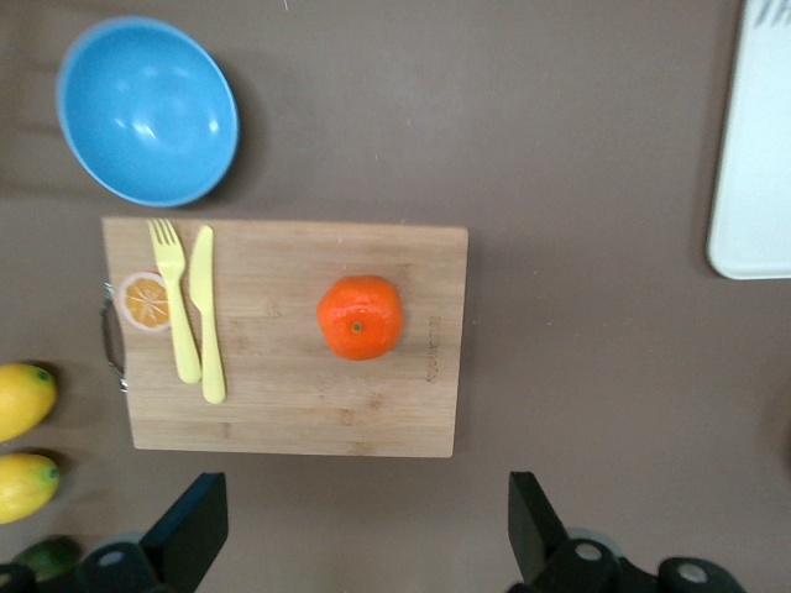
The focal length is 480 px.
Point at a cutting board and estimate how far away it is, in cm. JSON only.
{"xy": [305, 400], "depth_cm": 47.7}
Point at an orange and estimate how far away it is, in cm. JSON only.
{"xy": [361, 315], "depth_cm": 39.2}
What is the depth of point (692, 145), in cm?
42.8
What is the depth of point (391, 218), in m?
0.443
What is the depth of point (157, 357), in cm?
46.2
